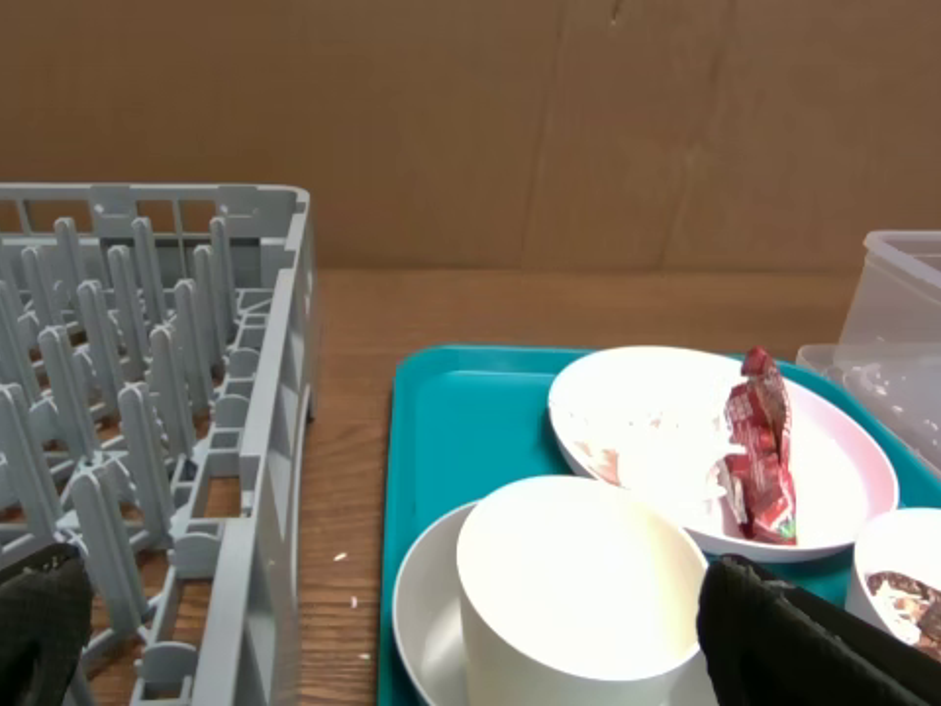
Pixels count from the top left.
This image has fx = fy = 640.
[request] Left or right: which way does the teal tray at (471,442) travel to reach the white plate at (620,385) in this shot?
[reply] right
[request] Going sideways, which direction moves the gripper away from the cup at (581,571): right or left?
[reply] left
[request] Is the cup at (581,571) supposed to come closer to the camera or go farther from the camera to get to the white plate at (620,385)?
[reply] farther
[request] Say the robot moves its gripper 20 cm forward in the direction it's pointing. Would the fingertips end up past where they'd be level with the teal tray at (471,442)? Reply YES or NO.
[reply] NO
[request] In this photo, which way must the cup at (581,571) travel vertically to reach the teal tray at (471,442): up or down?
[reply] up
